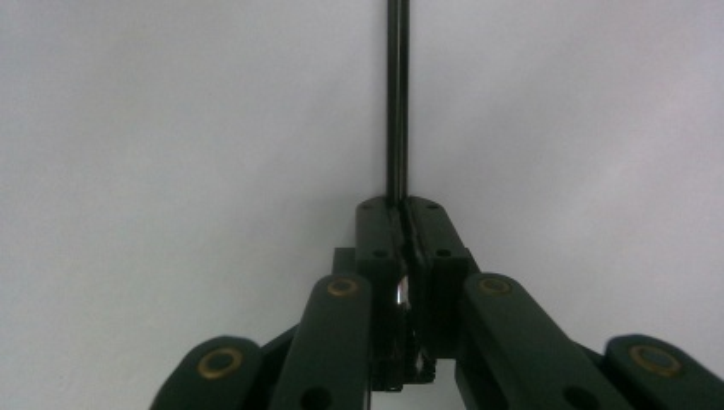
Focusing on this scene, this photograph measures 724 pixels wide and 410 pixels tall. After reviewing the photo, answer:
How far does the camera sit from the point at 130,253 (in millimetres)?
106

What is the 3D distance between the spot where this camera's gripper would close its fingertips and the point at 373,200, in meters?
0.015

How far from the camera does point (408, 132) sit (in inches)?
4.16

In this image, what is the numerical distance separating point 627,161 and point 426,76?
0.068 metres

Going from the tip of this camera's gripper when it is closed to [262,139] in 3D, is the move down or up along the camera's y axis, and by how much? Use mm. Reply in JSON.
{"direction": "up", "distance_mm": 26}

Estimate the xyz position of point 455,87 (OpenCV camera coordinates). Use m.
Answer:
(0.026, -0.033, 0.105)

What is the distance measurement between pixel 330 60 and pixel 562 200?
80mm

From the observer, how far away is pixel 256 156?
0.104 meters

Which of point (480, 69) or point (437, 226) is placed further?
point (480, 69)

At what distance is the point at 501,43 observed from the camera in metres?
0.104

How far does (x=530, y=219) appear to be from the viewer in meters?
0.113

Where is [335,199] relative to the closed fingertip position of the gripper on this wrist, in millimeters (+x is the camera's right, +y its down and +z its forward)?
(-17, -9, -6)

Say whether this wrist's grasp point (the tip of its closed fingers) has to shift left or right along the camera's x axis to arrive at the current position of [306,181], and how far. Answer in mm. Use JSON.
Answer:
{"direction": "left", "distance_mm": 26}

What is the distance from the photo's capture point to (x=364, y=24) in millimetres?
100

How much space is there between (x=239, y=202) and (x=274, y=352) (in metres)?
0.053

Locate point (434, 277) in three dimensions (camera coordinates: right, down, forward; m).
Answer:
(0.014, 0.014, 0.072)

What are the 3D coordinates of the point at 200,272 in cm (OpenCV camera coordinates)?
(-4.7, 2.0, 10.8)

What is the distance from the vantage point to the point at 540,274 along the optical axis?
11.6cm

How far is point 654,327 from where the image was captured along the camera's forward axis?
12.2 centimetres

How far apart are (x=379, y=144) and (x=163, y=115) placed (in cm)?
6.0

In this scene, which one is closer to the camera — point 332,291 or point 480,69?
point 332,291

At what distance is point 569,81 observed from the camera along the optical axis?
10.7cm

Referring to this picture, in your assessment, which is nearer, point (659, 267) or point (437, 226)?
point (437, 226)

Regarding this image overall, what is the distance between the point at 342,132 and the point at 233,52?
0.118ft

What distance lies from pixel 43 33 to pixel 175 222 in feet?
0.191
